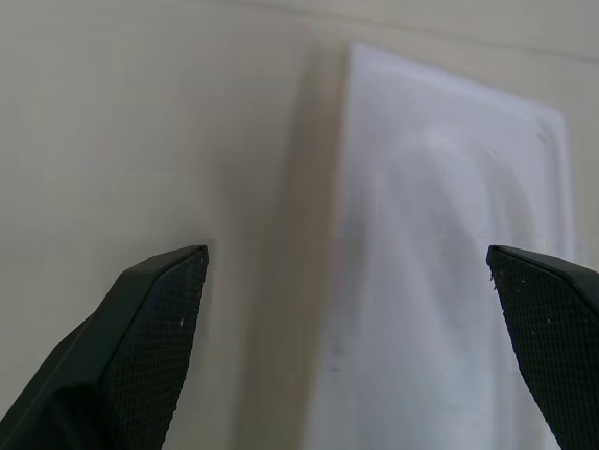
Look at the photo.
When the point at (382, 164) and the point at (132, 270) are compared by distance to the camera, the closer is the point at (132, 270).
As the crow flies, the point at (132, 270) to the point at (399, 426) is 84 millimeters.
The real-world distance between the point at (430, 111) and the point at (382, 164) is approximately 33 millimeters.
